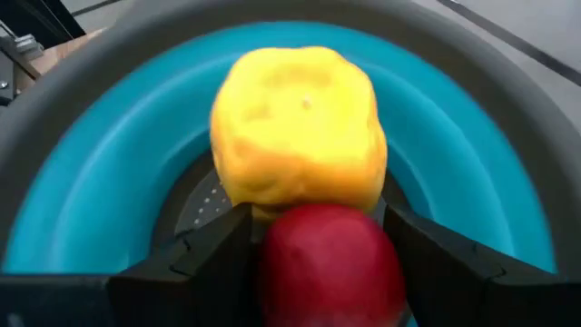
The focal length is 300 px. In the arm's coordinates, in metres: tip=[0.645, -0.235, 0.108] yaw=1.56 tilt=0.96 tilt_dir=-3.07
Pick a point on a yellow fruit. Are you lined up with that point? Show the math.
Yellow fruit: pixel (300, 126)
Going straight down, the gripper lands at: (319, 214)
Gap right in the image ≈ -0.004 m
Gap up in the image ≈ 0.019 m
Image right, in the arm's axes = (cos(yaw), sin(yaw)) = (cos(1.56), sin(1.56)) = (0.011, 1.000)
Image up, in the arm's axes = (-sin(yaw), cos(yaw)) = (-1.000, 0.011)
Move = gap right × image right + gap up × image up = -0.004 × (0.011, 1.000) + 0.019 × (-1.000, 0.011) = (-0.019, -0.004) m
Target = tip + move = (0.645, -0.235) + (-0.019, -0.004) = (0.626, -0.239) m
Distance to move = √((-0.019)² + (-0.004)²) = 0.019 m
Lined up (within 0.02 m)? 0.019 < 0.02, so yes
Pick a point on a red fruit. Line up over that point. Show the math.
Red fruit: pixel (331, 265)
Going straight down, the gripper lands at: (319, 214)
Gap right in the image ≈ 0.003 m
Gap up in the image ≈ -0.023 m
Image right, in the arm's axes = (cos(yaw), sin(yaw)) = (cos(1.56), sin(1.56)) = (0.011, 1.000)
Image up, in the arm's axes = (-sin(yaw), cos(yaw)) = (-1.000, 0.011)
Move = gap right × image right + gap up × image up = 0.003 × (0.011, 1.000) + (-0.023) × (-1.000, 0.011) = (0.023, 0.003) m
Target = tip + move = (0.645, -0.235) + (0.023, 0.003) = (0.668, -0.232) m
Distance to move = √(0.023² + 0.003²) = 0.023 m
Already lined up (within 0.02 m)? 0.023 ≥ 0.02, so no
